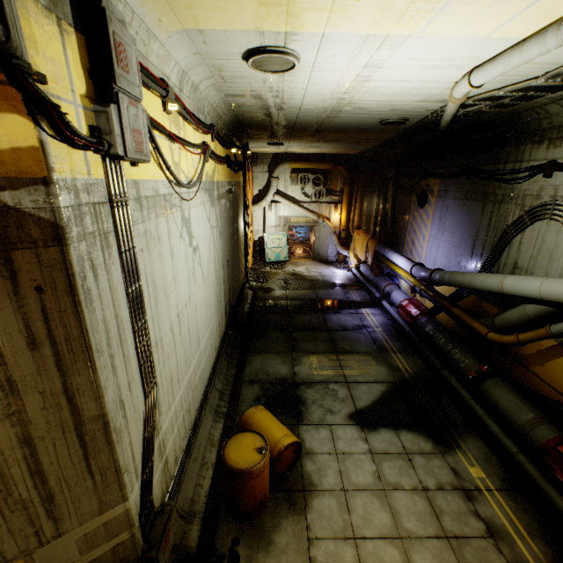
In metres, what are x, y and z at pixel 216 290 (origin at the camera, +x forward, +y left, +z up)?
(7.59, 1.74, -0.25)

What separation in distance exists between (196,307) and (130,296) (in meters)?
2.67

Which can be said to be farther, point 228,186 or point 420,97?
point 228,186

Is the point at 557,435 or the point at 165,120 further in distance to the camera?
the point at 557,435

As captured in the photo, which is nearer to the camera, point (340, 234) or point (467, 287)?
point (467, 287)

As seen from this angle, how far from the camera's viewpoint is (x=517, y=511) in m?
4.94

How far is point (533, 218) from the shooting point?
23.5ft

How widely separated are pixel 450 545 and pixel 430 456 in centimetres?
161

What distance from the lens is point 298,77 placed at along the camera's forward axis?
5.09m

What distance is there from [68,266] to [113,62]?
1.75 m

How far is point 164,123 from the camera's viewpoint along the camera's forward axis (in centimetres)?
397

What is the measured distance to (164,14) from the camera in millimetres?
3168

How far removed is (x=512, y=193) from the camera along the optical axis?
7844 millimetres

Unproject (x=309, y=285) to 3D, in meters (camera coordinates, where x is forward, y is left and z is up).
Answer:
(15.62, -1.54, -0.22)

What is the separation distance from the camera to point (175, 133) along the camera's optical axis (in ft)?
14.4

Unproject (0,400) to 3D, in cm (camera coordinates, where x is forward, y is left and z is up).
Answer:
(217, 217, -92)

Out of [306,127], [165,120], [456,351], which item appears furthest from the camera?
[306,127]

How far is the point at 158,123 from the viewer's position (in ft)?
11.2

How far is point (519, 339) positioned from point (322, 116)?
7.63 meters

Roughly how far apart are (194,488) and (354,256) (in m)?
15.2

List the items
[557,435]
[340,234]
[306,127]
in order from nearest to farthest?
1. [557,435]
2. [306,127]
3. [340,234]

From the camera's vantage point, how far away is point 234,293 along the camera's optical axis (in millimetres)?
10828

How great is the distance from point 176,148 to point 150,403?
374cm
